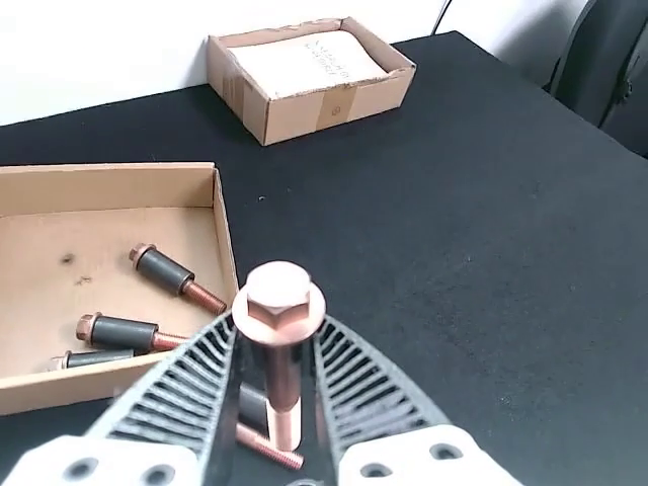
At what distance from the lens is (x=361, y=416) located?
8.5 cm

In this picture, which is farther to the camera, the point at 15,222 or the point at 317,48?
the point at 317,48

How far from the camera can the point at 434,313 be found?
13.94 inches

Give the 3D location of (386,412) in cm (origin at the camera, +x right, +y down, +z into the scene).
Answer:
(1.3, 3.2, 8.5)

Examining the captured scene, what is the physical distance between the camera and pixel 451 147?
0.499 meters

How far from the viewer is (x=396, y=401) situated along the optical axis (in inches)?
3.42

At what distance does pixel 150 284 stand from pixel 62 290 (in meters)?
0.051

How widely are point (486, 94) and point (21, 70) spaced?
20.08 inches

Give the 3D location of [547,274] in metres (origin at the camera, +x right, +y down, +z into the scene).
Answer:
(0.206, 0.034, 0.411)

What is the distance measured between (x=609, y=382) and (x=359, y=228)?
0.224 meters

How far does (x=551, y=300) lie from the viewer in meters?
0.392

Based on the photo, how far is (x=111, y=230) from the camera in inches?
12.61

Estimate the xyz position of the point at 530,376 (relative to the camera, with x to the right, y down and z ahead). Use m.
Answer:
(0.158, 0.102, 0.340)

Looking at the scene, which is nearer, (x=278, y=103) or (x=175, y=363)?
(x=175, y=363)

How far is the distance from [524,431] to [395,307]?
0.387 ft

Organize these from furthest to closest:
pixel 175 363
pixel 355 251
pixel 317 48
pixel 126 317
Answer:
pixel 317 48 → pixel 355 251 → pixel 126 317 → pixel 175 363

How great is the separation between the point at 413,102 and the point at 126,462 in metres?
0.526

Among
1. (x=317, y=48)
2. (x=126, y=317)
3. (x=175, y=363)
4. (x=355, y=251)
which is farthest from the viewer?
(x=317, y=48)

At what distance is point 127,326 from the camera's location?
26.9cm

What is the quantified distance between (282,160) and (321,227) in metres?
0.082

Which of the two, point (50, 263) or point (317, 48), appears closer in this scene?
point (50, 263)

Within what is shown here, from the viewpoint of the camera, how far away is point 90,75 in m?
0.411

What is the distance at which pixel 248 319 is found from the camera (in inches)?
4.09
